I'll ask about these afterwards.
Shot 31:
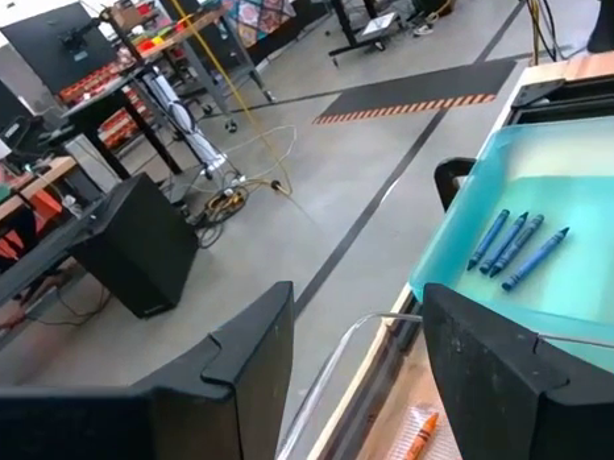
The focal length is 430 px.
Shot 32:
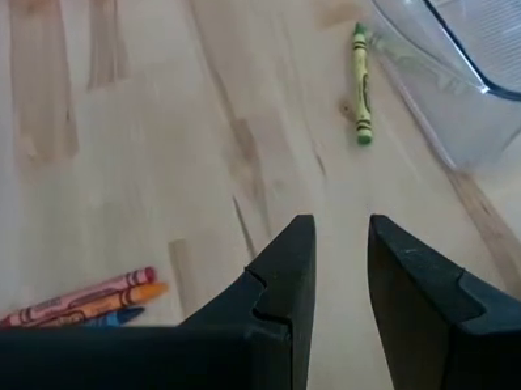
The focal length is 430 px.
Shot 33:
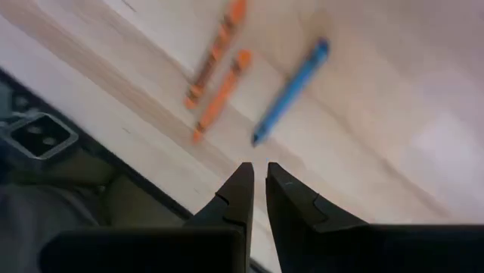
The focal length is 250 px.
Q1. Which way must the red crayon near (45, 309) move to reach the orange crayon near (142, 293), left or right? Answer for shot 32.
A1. right

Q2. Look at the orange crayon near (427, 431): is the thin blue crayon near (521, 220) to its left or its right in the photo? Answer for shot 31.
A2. right

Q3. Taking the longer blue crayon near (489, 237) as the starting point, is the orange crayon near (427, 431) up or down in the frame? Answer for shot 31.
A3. down

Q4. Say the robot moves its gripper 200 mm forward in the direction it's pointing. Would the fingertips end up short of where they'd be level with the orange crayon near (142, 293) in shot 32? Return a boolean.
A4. false

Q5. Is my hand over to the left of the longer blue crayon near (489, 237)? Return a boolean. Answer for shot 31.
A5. true

